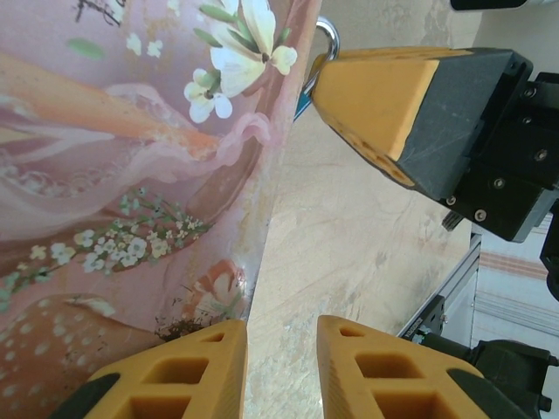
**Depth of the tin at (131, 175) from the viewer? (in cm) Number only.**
7.1

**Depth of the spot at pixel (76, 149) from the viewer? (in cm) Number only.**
6.3

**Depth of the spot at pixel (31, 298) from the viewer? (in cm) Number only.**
6.1

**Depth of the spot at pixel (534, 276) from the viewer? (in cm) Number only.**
60.3

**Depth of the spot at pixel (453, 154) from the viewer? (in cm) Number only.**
13.6

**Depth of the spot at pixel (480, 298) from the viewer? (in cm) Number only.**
67.6

